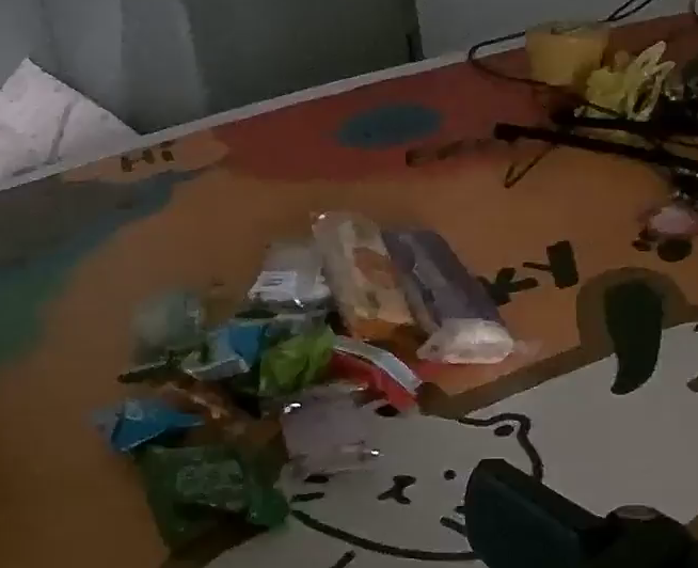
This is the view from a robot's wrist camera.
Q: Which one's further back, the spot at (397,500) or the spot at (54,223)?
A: spot at (54,223)
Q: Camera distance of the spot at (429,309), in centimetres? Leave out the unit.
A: 42.2
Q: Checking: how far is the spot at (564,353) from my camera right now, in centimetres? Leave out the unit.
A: 42.0
